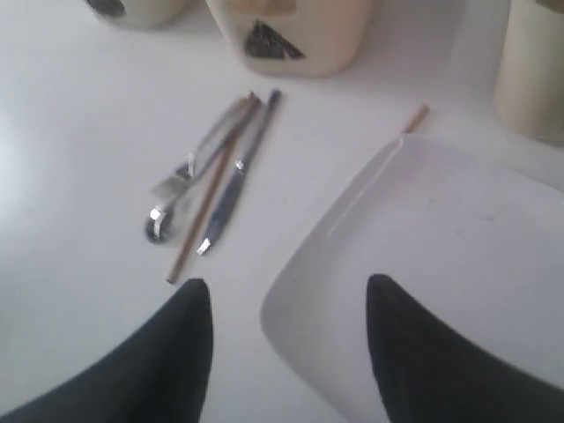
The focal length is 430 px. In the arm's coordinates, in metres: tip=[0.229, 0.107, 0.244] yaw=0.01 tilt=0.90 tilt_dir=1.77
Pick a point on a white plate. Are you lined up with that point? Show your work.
White plate: pixel (464, 231)
Spot straight below the gripper: (344, 395)
Error right in the picture ≈ 0.110 m
Error up in the picture ≈ 0.127 m
Picture right, in the arm's axes = (cos(yaw), sin(yaw)) = (cos(0.01), sin(0.01)) = (1.000, 0.010)
Picture up, in the arm's axes = (-sin(yaw), cos(yaw)) = (-0.010, 1.000)
Move = error right × picture right + error up × picture up = 0.110 × (1.000, 0.010) + 0.127 × (-0.010, 1.000) = (0.109, 0.128) m
Goal = tip + move = (0.229, 0.107) + (0.109, 0.128) = (0.338, 0.235) m
Distance to move = √(0.109² + 0.128²) = 0.168 m
Lined up (within 0.02 m)? 0.168 ≥ 0.02, so no
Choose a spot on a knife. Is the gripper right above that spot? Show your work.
Knife: pixel (220, 218)
Spot straight below the gripper: (344, 395)
Error right in the picture ≈ -0.112 m
Error up in the picture ≈ 0.161 m
Picture right, in the arm's axes = (cos(yaw), sin(yaw)) = (cos(0.01), sin(0.01)) = (1.000, 0.010)
Picture up, in the arm's axes = (-sin(yaw), cos(yaw)) = (-0.010, 1.000)
Move = error right × picture right + error up × picture up = -0.112 × (1.000, 0.010) + 0.161 × (-0.010, 1.000) = (-0.114, 0.160) m
Goal = tip + move = (0.229, 0.107) + (-0.114, 0.160) = (0.115, 0.267) m
Distance to move = √((-0.114)² + 0.160²) = 0.196 m
Lined up (within 0.02 m)? 0.196 ≥ 0.02, so no
